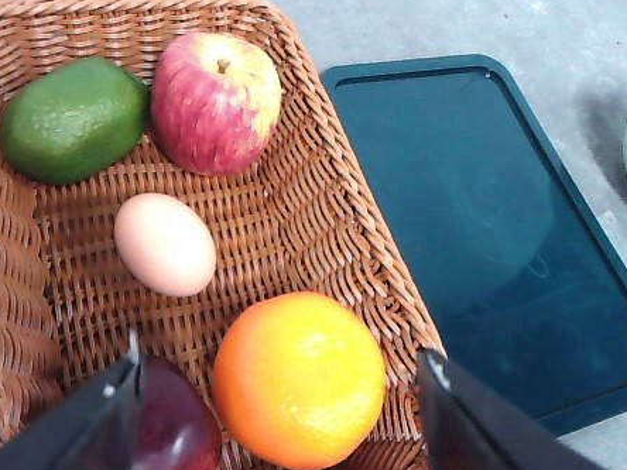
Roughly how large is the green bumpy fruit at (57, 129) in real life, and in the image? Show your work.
Physical size ≈ 8.1 cm
Edges: (4, 156), (145, 85)
Size in the image = √((145 − 4)² + (156 − 85)²) = 158 px
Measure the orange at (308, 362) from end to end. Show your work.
Physical size ≈ 7.4 cm
Edges: (261, 457), (338, 303)
Size in the image = √((338 − 261)² + (457 − 303)²) = 172 px
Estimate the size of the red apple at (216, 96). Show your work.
Physical size ≈ 7.5 cm
Edges: (216, 34), (216, 174)
Size in the image = 174 − 34 = 140 px
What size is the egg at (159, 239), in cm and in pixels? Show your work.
Physical size ≈ 5.8 cm
Edges: (123, 203), (206, 286)
Size in the image = √((206 − 123)² + (286 − 203)²) = 117 px
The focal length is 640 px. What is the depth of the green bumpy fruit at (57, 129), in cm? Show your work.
Depth = focal length × physical size / size in the image = 640 × 8.1 / 158 = 32.8 cm
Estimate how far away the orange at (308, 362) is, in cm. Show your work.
Depth = focal length × physical size / size in the image = 640 × 7.4 / 172 = 27.5 cm
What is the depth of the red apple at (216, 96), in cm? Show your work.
Depth = focal length × physical size / size in the image = 640 × 7.5 / 140 = 34.3 cm
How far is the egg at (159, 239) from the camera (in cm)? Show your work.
Depth = focal length × physical size / size in the image = 640 × 5.8 / 117 = 31.7 cm
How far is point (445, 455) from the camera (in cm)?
10.9
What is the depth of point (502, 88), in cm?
49.6
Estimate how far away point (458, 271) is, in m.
0.400
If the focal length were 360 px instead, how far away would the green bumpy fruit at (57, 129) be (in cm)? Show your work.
Depth = focal length × physical size / size in the image = 360 × 8.1 / 158 = 18.5 cm
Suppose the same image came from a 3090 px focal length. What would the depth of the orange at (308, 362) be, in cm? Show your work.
Depth = focal length × physical size / size in the image = 3090 × 7.4 / 172 = 132.9 cm
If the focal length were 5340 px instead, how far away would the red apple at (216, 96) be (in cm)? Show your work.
Depth = focal length × physical size / size in the image = 5340 × 7.5 / 140 = 286.1 cm
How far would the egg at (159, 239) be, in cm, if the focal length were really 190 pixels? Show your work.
Depth = focal length × physical size / size in the image = 190 × 5.8 / 117 = 9.4 cm
